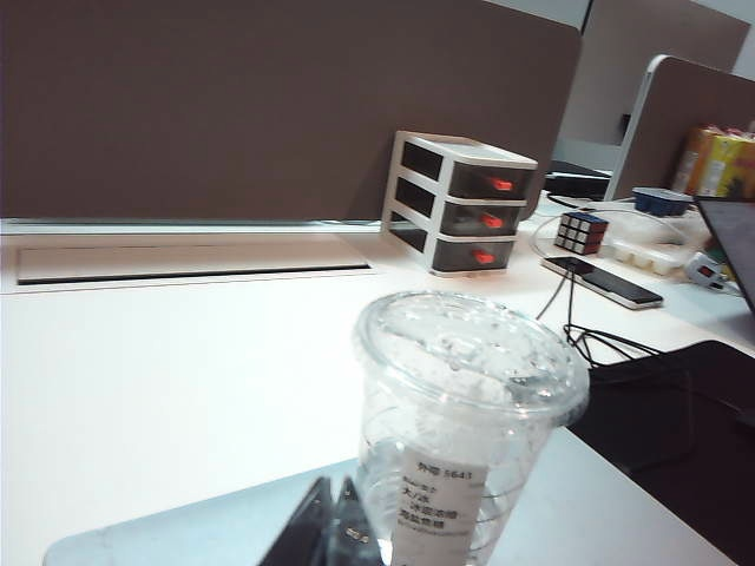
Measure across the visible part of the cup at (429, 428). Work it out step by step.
Physical size ≈ 7.6 cm
Edges: (361, 428), (552, 428)
Size in the image = 552 - 361 = 191 px
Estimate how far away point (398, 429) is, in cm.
20.2
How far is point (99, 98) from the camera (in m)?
0.571
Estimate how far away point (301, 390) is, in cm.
41.4
